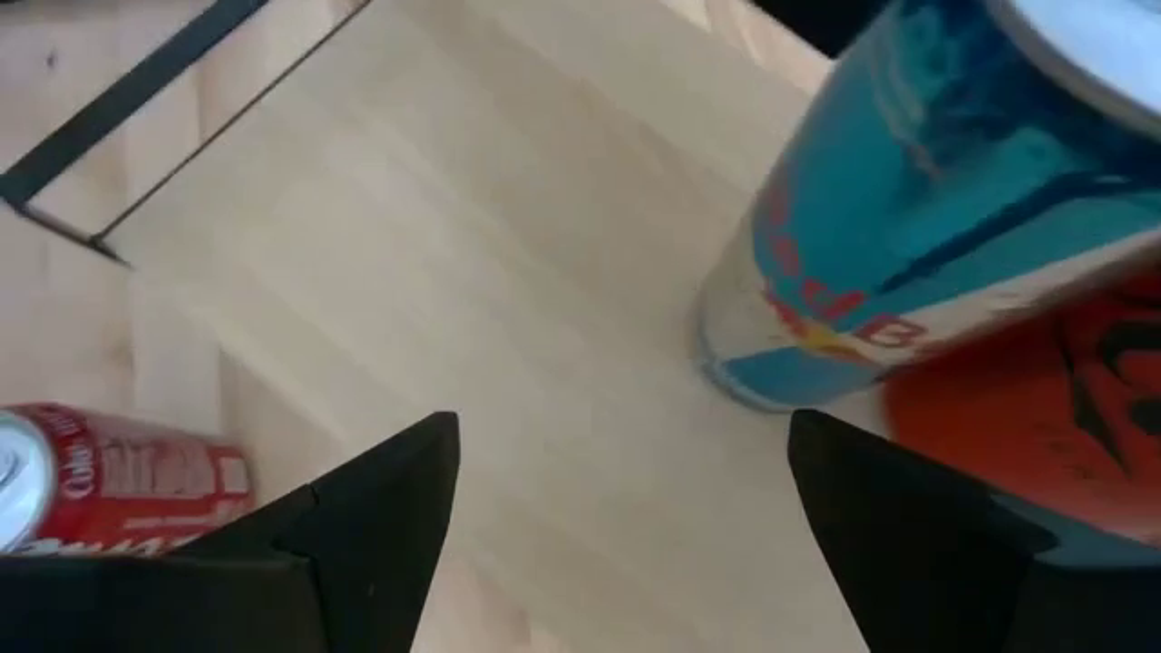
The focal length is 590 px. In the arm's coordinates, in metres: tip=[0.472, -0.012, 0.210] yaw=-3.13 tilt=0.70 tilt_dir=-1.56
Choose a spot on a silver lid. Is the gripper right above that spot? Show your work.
Silver lid: pixel (1091, 38)
Going straight down, the gripper lands at: (614, 471)
Error right in the image: about 0.035 m
Error up in the image: about 0.024 m
Image right, in the arm's axes = (cos(yaw), sin(yaw)) = (cos(-3.13), sin(-3.13)) = (-1.000, -0.012)
Image up, in the arm's axes = (-sin(yaw), cos(yaw)) = (0.012, -1.000)
Move = error right * image right + error up * image up = 0.035 * (-1.000, -0.012) + 0.024 * (0.012, -1.000) = (-0.035, -0.024) m
Goal = tip + move = (0.472, -0.012) + (-0.035, -0.024) = (0.437, -0.036) m
Distance to move = sqrt((-0.035)^2 + (-0.024)^2) = 0.042 m
Lined up (within 0.02 m)? 0.042 >= 0.02, so no
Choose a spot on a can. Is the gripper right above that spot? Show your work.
Can: pixel (122, 487)
Going straight down, the gripper lands at: (614, 471)
Error right in the image: about -0.179 m
Error up in the image: about -0.002 m
Image right, in the arm's axes = (cos(yaw), sin(yaw)) = (cos(-3.13), sin(-3.13)) = (-1.000, -0.012)
Image up, in the arm's axes = (-sin(yaw), cos(yaw)) = (0.012, -1.000)
Move = error right * image right + error up * image up = -0.179 * (-1.000, -0.012) + (-0.002) * (0.012, -1.000) = (0.179, 0.004) m
Goal = tip + move = (0.472, -0.012) + (0.179, 0.004) = (0.651, -0.008) m
Distance to move = sqrt(0.179^2 + 0.004^2) = 0.179 m
Lined up (within 0.02 m)? 0.179 >= 0.02, so no
